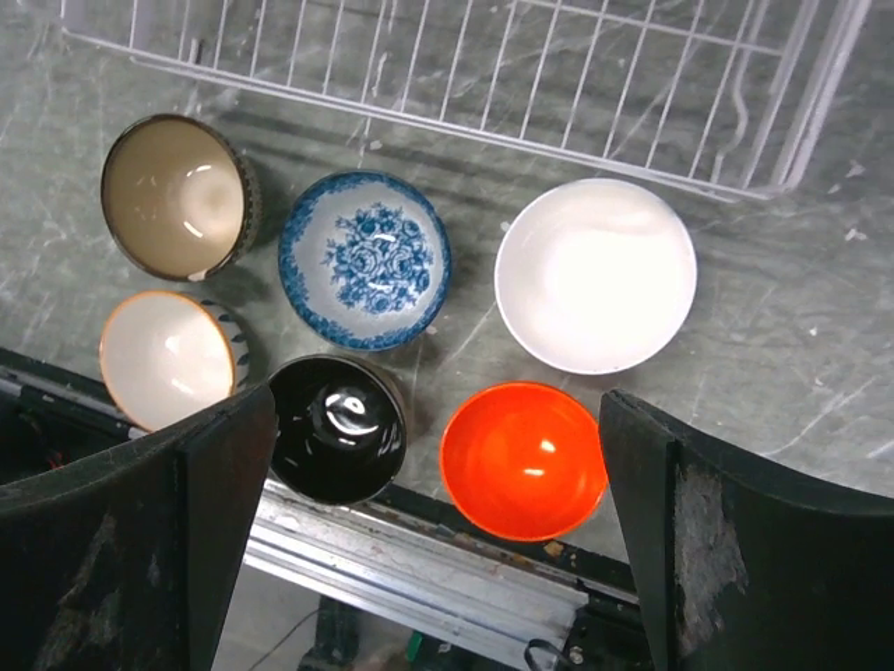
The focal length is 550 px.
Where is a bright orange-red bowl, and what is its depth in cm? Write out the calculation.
Location: (523, 467)
Opposite edges: (506, 383), (537, 539)
Apparent span = sqrt((537 - 506)^2 + (539 - 383)^2) = 159 px
Physical span ≈ 11.3 cm
Distance = focal length * physical span / apparent span = 550 * 11.3 / 159 = 39.1 cm
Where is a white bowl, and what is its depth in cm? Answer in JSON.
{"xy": [594, 276], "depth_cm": 37.2}
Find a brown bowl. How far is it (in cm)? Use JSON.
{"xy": [182, 196], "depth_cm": 42.2}
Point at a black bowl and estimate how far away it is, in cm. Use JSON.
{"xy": [340, 450], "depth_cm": 42.4}
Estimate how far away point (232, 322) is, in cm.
41.4
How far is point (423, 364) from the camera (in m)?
0.426
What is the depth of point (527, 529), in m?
0.383
